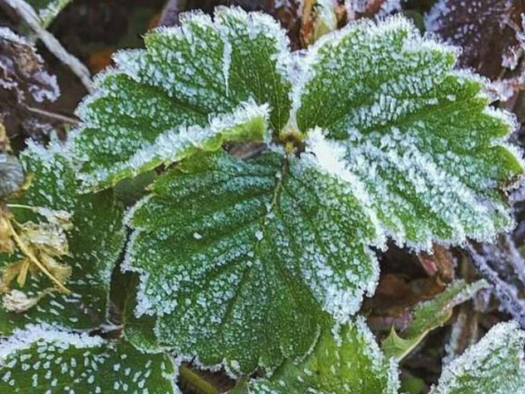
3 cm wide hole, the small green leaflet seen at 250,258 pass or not No
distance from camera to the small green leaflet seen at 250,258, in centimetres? 29.4 cm
